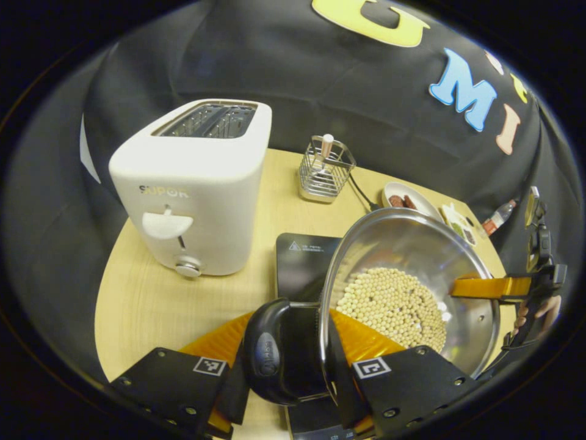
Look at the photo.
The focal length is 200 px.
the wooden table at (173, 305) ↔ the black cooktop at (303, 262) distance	17.2 cm
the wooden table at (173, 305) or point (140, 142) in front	Point (140, 142)
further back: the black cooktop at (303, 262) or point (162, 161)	The black cooktop at (303, 262)
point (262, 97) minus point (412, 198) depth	-12.2 cm
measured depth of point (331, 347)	8.1 cm
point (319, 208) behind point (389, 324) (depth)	19.9 cm
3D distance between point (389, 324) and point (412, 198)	46.0 cm
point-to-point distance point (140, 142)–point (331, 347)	21.1 cm
